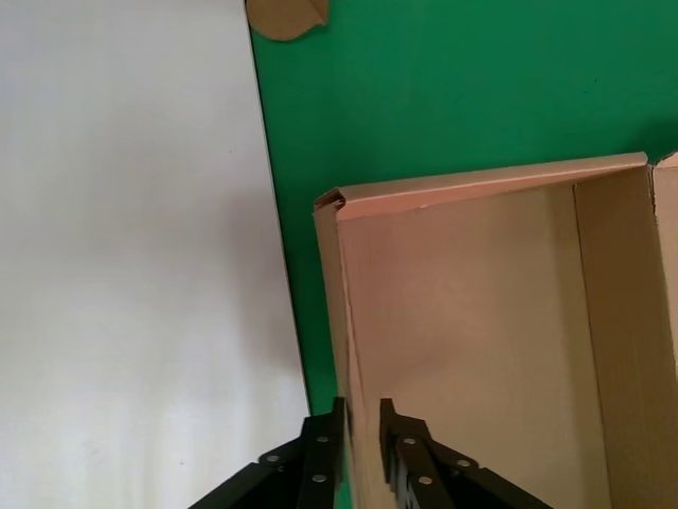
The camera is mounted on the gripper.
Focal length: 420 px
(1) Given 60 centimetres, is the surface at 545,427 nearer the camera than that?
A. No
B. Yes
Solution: B
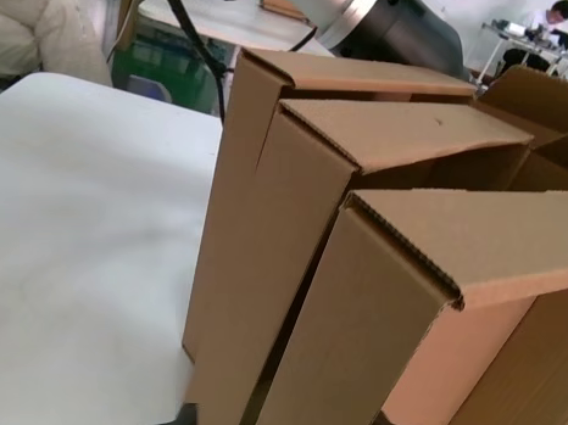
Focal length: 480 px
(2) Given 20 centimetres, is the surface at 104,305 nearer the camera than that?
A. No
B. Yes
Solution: A
